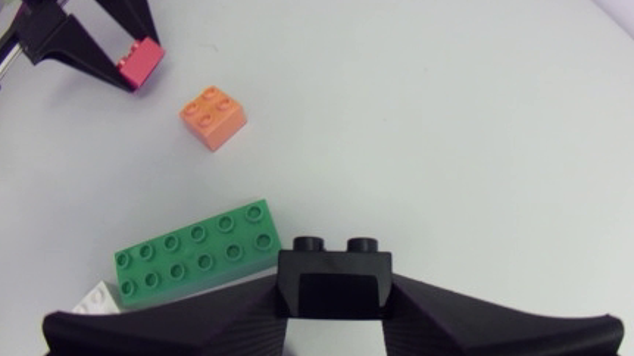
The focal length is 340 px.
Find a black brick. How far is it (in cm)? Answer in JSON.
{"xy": [342, 271], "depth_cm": 9.7}
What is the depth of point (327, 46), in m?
0.253
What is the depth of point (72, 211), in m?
0.184
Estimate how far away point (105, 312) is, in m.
0.139
